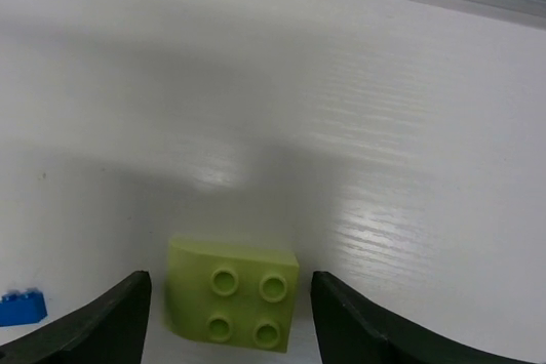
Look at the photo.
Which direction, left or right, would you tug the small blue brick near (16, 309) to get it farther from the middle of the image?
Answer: Left
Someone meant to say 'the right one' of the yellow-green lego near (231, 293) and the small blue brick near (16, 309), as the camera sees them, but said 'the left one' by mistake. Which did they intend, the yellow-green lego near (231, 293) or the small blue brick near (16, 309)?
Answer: The yellow-green lego
